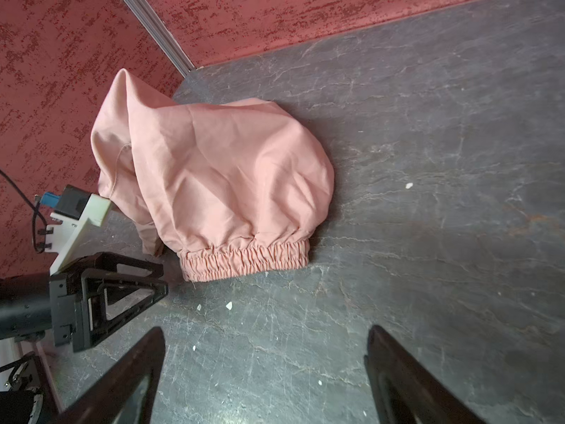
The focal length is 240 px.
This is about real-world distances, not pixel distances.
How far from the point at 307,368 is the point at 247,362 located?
0.219 ft

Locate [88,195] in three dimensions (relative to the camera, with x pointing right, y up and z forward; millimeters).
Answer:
(-214, 16, 243)

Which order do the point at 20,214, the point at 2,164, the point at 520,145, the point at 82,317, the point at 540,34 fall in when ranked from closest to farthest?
the point at 82,317
the point at 520,145
the point at 540,34
the point at 2,164
the point at 20,214

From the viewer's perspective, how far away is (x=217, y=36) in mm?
599

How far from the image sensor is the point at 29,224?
1.666ft

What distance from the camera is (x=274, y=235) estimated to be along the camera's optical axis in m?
0.250

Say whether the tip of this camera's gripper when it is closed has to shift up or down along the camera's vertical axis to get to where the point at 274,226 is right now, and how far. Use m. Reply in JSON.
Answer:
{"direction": "up", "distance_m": 0.034}

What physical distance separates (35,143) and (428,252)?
2.504 feet

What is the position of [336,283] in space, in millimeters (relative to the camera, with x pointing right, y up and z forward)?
(54, -69, 253)

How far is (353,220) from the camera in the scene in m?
0.276

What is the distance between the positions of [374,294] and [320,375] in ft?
0.278

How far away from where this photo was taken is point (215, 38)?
61.0 cm

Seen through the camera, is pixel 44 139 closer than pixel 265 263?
No

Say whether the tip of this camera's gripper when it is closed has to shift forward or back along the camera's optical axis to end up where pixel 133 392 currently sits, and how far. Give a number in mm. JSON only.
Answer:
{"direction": "back", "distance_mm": 23}

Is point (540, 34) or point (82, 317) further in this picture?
point (540, 34)

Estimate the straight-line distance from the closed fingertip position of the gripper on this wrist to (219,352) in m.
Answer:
0.213

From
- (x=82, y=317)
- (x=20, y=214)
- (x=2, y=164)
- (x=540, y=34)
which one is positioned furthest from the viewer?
(x=20, y=214)

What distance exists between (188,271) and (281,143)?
178 mm

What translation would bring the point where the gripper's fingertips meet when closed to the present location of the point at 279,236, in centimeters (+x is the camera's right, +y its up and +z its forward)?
(0.6, 2.4, 15.6)

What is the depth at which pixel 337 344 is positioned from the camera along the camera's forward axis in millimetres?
228

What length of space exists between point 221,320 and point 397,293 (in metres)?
0.195

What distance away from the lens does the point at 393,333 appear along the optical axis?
8.49 inches

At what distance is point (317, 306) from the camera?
0.823 ft

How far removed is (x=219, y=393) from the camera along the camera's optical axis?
25.1 centimetres

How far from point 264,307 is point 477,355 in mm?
184

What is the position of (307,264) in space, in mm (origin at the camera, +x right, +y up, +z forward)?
(27, -55, 274)

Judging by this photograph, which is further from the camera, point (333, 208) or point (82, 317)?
point (333, 208)
